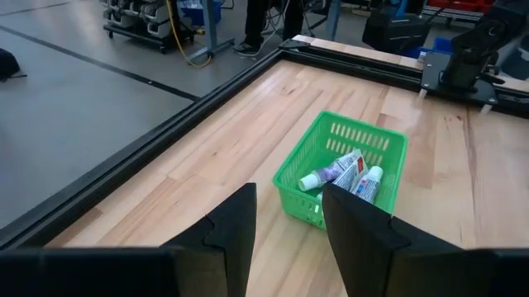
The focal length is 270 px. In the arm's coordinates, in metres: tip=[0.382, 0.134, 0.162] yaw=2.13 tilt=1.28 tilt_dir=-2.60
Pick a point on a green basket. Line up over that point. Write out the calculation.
Green basket: pixel (339, 134)
Going straight down, the gripper lands: below the image
Gap right in the image: about 0.093 m
Gap up in the image: about 0.228 m
Image right, in the arm's axes = (cos(yaw), sin(yaw)) = (cos(2.13), sin(2.13)) = (-0.531, 0.848)
Image up, in the arm's axes = (-sin(yaw), cos(yaw)) = (-0.848, -0.531)
Move = gap right * image right + gap up * image up = 0.093 * (-0.531, 0.848) + 0.228 * (-0.848, -0.531) = (-0.243, -0.042) m
New position = tip + move = (0.382, 0.134) + (-0.243, -0.042) = (0.139, 0.092) m
Length of the move = sqrt((-0.243)^2 + (-0.042)^2) = 0.247 m
Lined up before moving (within 0.02 m)? 0.247 >= 0.02, so no
